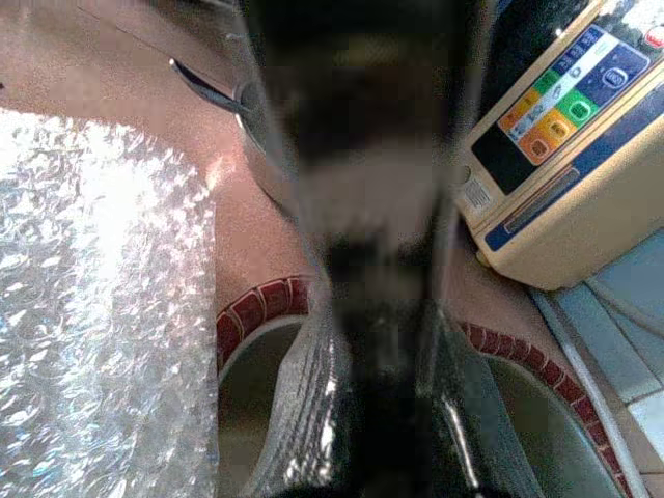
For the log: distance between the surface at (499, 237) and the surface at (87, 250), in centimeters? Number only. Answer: 30.2
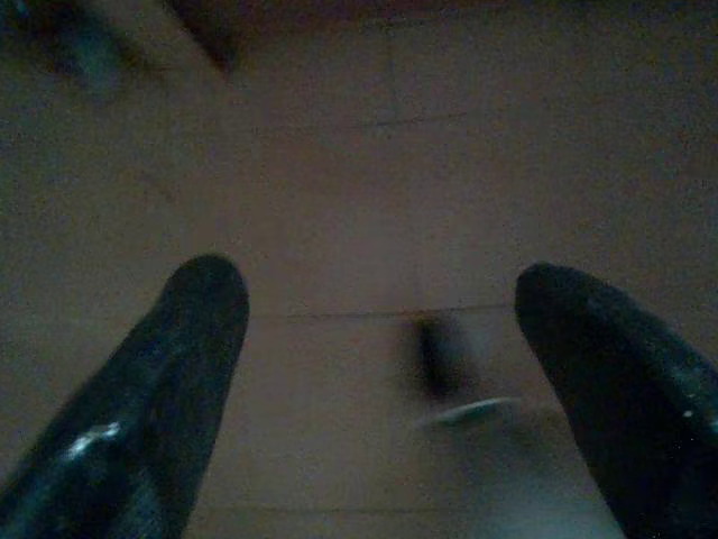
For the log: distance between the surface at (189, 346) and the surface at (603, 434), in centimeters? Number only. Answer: 6.8
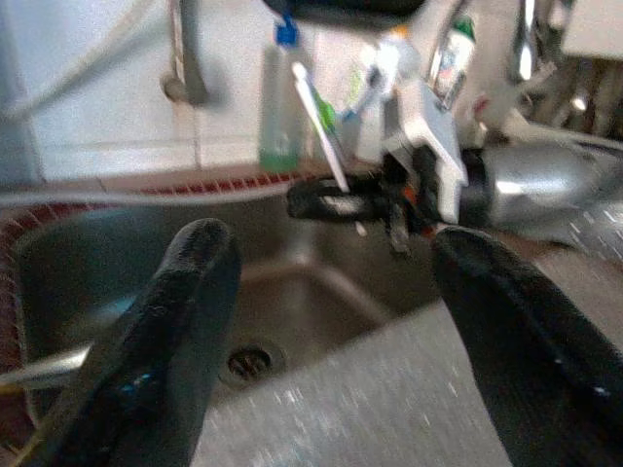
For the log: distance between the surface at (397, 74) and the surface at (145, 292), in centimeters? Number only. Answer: 62.2
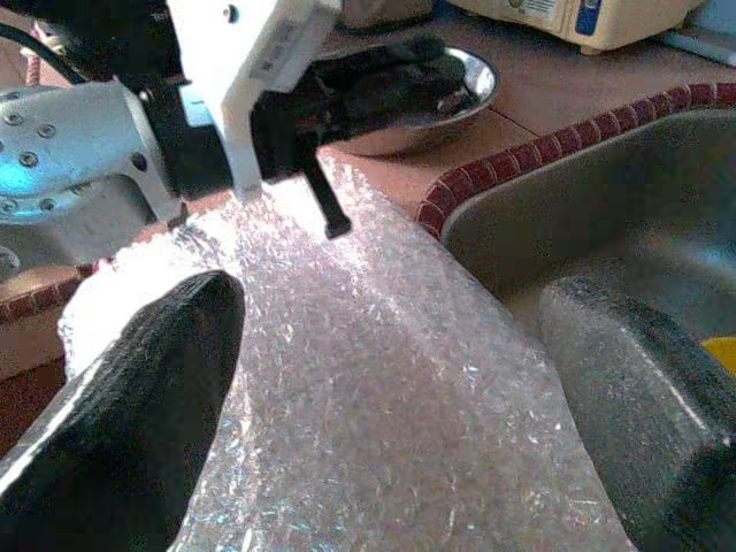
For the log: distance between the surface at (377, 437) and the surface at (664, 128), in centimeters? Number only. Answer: 34.3
